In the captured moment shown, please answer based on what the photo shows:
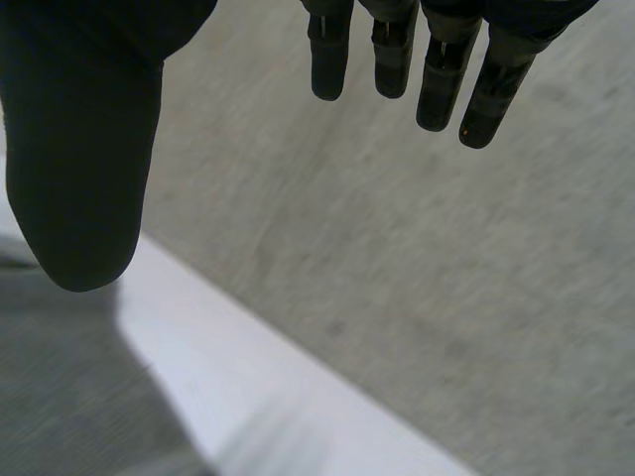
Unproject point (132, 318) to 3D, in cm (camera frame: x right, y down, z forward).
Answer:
(-25.3, 11.7, 54.2)

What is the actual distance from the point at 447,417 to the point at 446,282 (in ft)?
0.748

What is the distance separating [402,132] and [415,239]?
177 millimetres

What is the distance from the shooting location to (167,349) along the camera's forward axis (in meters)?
0.520

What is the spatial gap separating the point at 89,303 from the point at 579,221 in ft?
2.308

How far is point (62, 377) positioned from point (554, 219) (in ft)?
2.182

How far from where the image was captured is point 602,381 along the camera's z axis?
575 mm

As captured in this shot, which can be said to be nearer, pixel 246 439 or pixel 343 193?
pixel 246 439

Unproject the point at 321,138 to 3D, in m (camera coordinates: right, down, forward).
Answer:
(0.014, -0.169, 0.685)

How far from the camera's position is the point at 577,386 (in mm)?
585

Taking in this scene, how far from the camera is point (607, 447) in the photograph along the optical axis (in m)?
0.577

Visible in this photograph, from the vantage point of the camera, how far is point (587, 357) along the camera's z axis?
57.9 cm

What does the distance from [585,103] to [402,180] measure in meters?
0.280

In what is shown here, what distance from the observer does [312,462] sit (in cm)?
46.9

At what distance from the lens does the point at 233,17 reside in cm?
72.3

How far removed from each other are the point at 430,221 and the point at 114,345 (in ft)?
1.600

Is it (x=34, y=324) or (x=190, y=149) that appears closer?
(x=34, y=324)

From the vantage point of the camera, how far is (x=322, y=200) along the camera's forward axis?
27.18 inches

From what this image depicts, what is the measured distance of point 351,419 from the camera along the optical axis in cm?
59.2

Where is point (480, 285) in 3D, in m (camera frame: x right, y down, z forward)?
(0.264, 0.080, 0.618)

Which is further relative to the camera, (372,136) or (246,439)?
(372,136)
